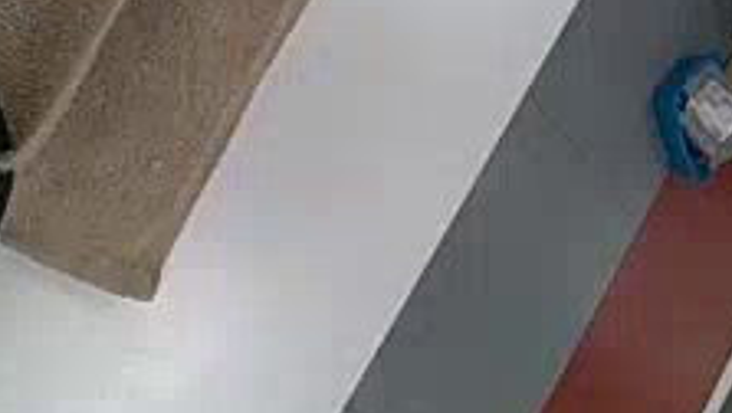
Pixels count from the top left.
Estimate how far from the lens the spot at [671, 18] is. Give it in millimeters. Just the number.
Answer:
2006
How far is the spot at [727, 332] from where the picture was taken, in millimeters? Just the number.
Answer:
2630
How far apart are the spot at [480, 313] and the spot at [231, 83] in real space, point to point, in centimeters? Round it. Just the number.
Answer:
153
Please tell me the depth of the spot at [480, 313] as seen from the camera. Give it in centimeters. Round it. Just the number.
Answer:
179
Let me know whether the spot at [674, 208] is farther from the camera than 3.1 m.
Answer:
no
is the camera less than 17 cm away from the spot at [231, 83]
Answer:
no
